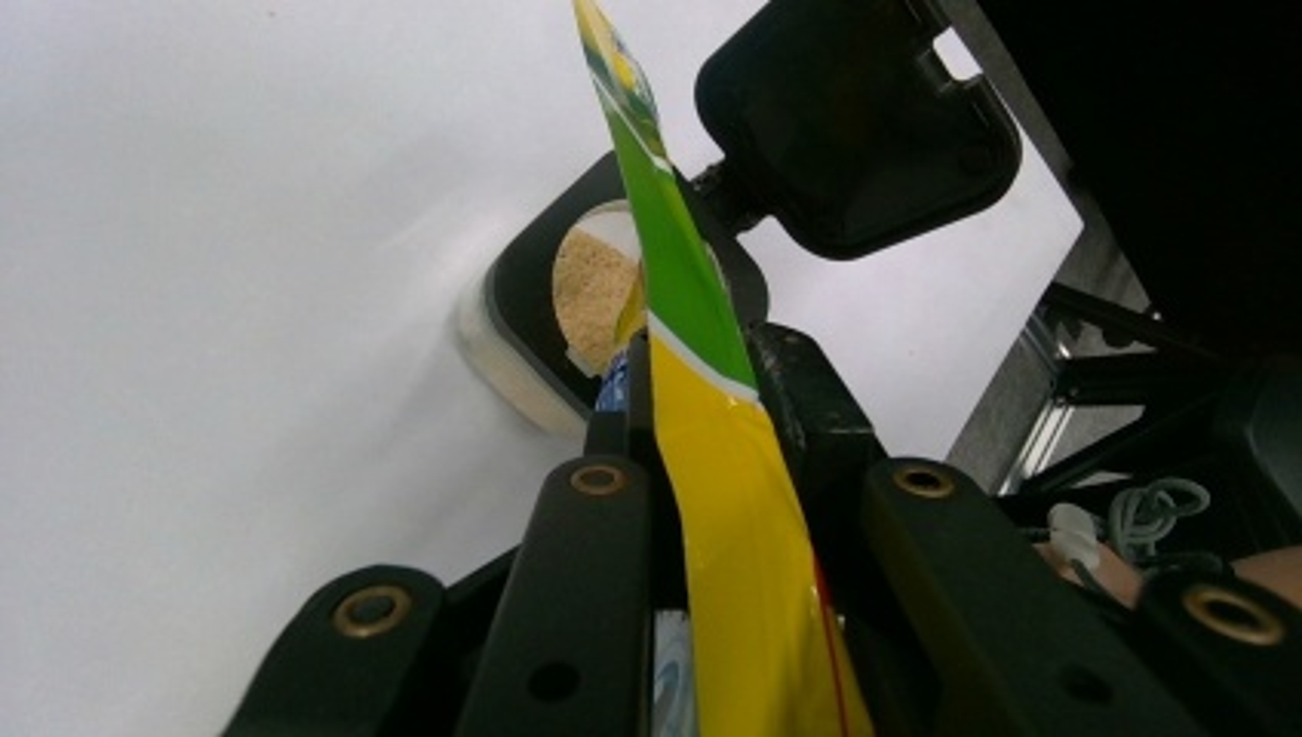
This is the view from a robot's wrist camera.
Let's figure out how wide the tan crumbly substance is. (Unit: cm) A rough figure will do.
2 centimetres
